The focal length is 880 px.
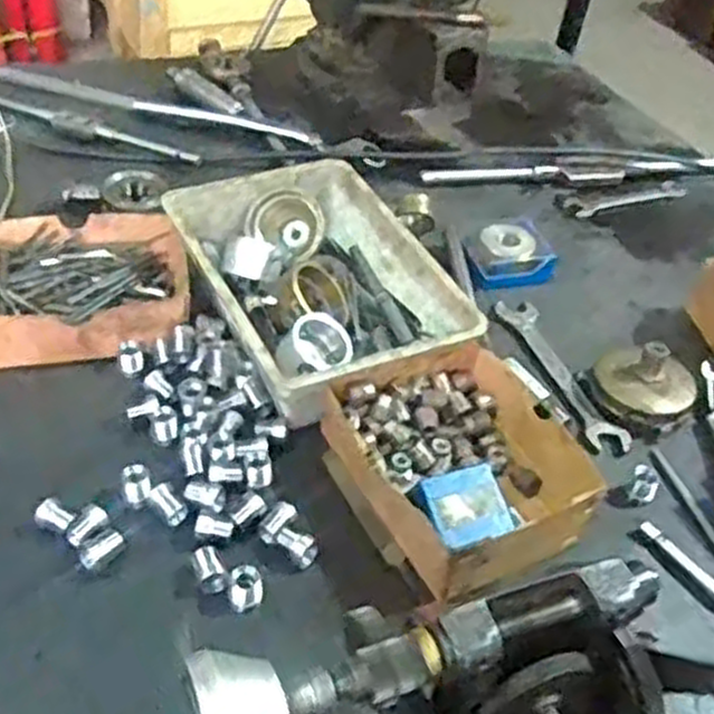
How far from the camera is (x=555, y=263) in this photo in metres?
0.794

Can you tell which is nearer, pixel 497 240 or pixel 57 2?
pixel 497 240

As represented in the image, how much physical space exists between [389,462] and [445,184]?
0.385m

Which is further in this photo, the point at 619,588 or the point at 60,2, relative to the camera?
the point at 60,2

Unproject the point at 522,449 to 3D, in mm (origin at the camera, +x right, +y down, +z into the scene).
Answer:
(118, 66, 636)

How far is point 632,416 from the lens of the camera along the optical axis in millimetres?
681

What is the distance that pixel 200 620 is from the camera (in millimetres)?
518

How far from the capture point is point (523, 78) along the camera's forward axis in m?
1.140

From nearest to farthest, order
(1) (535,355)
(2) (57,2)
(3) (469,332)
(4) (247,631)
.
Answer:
1. (4) (247,631)
2. (3) (469,332)
3. (1) (535,355)
4. (2) (57,2)

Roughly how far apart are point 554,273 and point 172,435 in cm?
38.0

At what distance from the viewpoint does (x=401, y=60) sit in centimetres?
92.7

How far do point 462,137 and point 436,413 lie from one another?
479 millimetres

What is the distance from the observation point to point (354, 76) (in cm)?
99.9

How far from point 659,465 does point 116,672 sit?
0.409 m

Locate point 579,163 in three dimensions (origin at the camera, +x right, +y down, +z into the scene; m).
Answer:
(0.239, -0.208, 0.952)

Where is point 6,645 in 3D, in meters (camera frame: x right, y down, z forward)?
(-0.204, 0.167, 0.504)

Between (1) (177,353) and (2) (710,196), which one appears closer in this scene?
(1) (177,353)

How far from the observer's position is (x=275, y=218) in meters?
0.762

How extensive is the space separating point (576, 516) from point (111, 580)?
0.956 feet

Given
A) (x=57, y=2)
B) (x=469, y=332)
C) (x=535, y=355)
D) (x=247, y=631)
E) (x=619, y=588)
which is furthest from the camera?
(x=57, y=2)

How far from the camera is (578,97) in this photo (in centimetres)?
113.1

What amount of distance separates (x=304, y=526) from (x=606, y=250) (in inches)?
17.37

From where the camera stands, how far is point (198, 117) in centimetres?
95.2
